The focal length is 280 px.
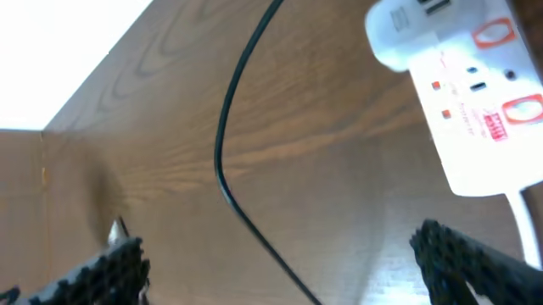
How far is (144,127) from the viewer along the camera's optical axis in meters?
0.51

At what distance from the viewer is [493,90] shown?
17.9cm

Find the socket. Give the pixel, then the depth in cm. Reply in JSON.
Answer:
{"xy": [475, 101], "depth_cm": 18.5}

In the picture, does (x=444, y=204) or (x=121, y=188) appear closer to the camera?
(x=444, y=204)

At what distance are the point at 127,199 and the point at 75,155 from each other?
0.32m

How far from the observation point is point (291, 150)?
12.16 inches

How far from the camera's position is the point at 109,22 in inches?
20.64

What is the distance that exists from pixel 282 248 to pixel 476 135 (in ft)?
0.72

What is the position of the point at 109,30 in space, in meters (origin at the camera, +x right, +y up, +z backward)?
(-0.319, 0.242, -0.544)

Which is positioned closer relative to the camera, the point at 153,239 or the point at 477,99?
the point at 477,99

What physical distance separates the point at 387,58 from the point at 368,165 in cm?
10.1

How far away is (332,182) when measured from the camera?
278mm

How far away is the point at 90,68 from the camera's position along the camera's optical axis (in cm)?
65.5

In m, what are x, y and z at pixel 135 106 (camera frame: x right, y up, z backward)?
(-0.259, 0.087, -0.532)

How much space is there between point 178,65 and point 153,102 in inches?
3.59

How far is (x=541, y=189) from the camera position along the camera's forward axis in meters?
0.18

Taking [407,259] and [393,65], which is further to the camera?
[407,259]

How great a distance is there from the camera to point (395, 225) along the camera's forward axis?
242 mm
